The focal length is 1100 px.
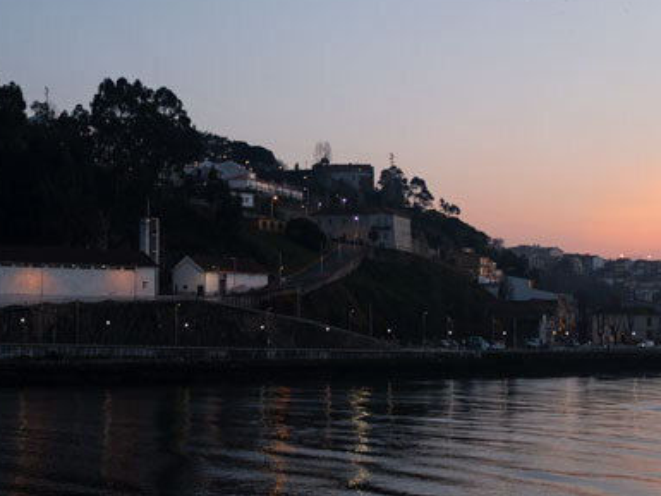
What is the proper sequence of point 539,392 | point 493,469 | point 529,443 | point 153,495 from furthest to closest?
point 539,392 → point 529,443 → point 493,469 → point 153,495

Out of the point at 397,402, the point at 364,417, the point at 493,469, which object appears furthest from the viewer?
the point at 397,402

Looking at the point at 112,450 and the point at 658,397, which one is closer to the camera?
the point at 112,450

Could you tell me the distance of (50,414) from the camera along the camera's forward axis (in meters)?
51.7

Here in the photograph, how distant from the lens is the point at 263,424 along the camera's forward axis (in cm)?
4947

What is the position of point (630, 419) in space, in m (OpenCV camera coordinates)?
(14.74, 8.48, 56.60)

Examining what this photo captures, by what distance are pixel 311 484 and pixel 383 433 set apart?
571 inches

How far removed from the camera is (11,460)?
35.6m

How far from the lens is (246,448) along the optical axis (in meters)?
40.4

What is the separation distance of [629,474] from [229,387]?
4443cm

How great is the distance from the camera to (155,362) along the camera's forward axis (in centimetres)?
7938

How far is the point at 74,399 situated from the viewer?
61556 mm

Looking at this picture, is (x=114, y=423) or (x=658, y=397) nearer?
(x=114, y=423)

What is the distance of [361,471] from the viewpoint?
35007 millimetres

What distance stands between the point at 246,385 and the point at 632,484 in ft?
158

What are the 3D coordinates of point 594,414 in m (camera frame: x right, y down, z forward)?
(13.55, 8.60, 58.97)

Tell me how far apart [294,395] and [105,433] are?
26.3m

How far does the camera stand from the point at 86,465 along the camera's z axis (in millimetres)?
34987

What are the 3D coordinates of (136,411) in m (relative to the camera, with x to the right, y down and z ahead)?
(-9.73, 8.20, 54.91)

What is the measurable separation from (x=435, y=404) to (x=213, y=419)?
1660cm

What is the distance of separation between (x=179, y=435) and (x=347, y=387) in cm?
3646

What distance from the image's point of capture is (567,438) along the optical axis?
46.0m

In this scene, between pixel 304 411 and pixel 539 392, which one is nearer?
pixel 304 411
